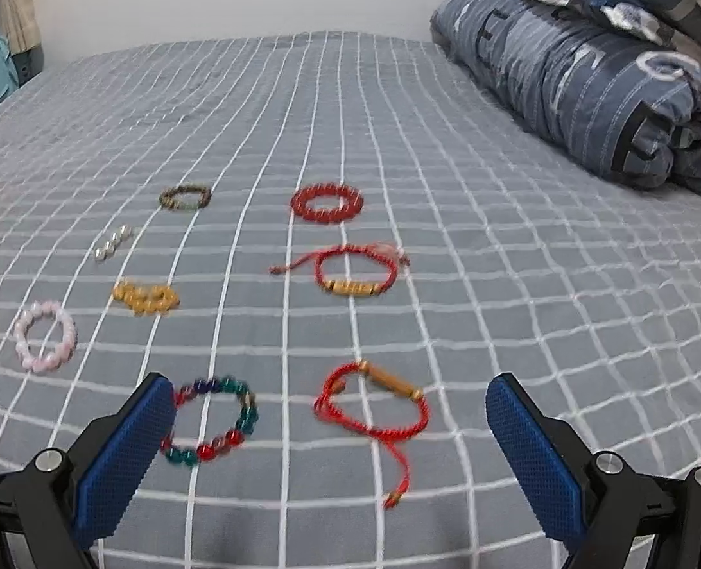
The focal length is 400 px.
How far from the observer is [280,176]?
459 mm

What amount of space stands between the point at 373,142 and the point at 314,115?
167mm

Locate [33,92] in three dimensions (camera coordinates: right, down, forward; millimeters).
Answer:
(-983, -593, 825)

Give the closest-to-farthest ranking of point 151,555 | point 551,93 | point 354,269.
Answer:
point 151,555 → point 354,269 → point 551,93

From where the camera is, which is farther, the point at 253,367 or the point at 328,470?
the point at 253,367

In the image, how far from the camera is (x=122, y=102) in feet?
2.46

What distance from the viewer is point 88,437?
0.07 m

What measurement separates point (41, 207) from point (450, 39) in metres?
1.07

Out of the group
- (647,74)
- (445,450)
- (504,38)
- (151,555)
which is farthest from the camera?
(504,38)

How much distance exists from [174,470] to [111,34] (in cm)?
142.5

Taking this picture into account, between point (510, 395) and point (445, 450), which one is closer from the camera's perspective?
point (510, 395)

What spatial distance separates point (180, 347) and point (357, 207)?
0.750ft

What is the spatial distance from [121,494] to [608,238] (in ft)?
1.55

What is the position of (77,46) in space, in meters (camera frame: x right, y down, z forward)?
(-0.967, -0.843, 0.965)

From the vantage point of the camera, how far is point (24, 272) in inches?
11.60

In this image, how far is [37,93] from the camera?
817 millimetres

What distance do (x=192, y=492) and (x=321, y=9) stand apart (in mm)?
1279

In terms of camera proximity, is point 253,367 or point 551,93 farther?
point 551,93

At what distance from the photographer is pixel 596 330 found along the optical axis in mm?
284

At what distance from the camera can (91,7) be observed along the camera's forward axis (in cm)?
88.0

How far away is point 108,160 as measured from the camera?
504 millimetres

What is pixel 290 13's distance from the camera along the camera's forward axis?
1015mm

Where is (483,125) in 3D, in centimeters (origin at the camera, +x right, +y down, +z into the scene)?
(25.8, -30.3, 68.9)
